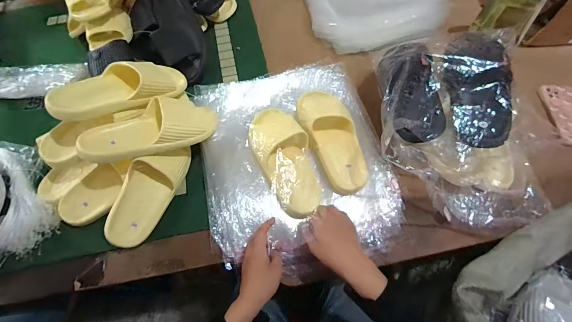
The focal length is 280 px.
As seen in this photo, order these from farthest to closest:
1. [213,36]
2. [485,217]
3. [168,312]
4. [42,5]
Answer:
1. [168,312]
2. [42,5]
3. [213,36]
4. [485,217]

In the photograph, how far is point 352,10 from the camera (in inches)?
29.54

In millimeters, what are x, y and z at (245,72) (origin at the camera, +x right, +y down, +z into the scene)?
(-104, -227, 727)

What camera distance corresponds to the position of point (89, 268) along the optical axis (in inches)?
20.50

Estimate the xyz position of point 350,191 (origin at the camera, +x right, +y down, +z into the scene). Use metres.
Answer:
(0.128, 0.060, 0.563)

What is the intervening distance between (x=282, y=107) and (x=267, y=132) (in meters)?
0.100

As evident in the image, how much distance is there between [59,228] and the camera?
54.5 cm

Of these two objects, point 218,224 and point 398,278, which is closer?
point 218,224

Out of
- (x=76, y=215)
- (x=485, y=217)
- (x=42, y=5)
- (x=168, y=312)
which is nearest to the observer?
(x=485, y=217)

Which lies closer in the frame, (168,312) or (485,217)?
(485,217)

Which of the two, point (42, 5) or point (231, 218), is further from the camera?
point (42, 5)

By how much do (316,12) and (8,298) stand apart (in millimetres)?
898

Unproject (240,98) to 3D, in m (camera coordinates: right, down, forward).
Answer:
(-0.101, -0.140, 0.636)

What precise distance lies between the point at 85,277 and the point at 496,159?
776 millimetres

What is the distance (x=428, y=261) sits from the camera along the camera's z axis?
66.2cm

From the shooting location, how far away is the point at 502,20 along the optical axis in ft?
2.100

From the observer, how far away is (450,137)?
1.628 ft

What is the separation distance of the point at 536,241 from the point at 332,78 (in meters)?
0.504

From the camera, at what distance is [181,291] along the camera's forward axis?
1074 millimetres

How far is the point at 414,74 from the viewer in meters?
0.522

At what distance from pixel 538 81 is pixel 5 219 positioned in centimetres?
123.6

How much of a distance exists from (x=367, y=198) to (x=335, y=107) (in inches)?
7.91

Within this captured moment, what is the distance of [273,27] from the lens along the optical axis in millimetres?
832
